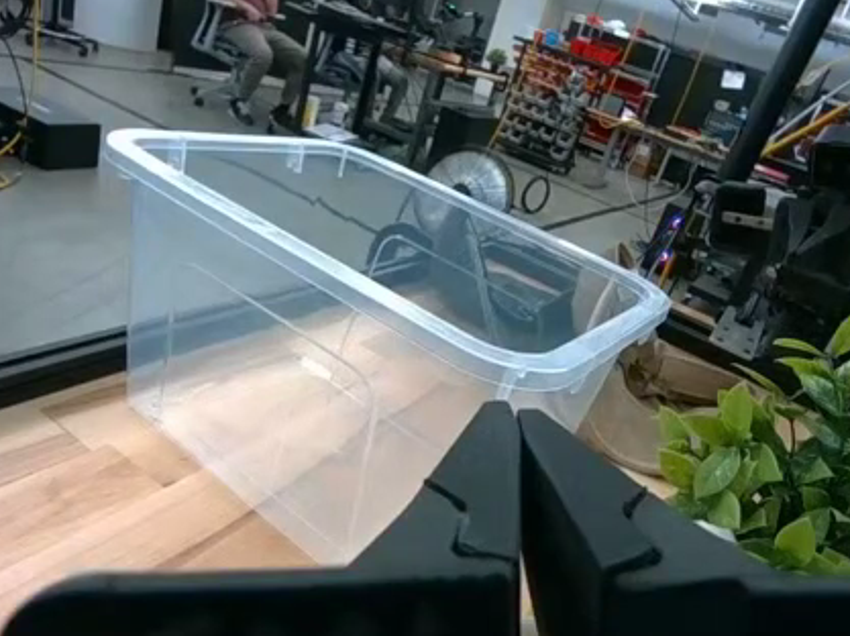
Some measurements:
Query: How far left or right should I steer the arm to line up with the bin located at 355,304 in millimeters? Count right as positive.
Result: -53
Query: remaining fingertip advance to the bin located at 355,304 in millimeters?
Result: 152
